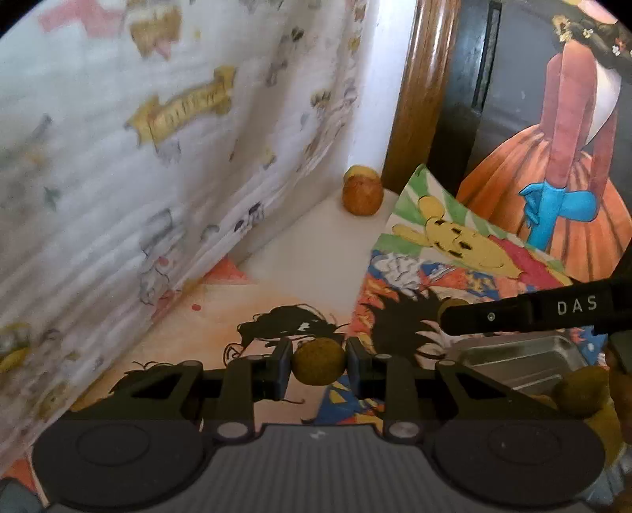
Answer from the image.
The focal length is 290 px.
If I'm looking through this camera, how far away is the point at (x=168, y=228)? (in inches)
Somewhere near 5.6 inches.
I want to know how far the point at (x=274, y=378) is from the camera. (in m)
About 0.099 meters from the camera.
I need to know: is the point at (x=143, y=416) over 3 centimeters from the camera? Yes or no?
yes
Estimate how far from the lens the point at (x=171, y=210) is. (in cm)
Its depth is about 13.9 centimeters.
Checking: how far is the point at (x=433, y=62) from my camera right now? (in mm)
It's roughly 367 millimeters from the lens.
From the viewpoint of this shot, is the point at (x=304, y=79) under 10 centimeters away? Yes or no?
no
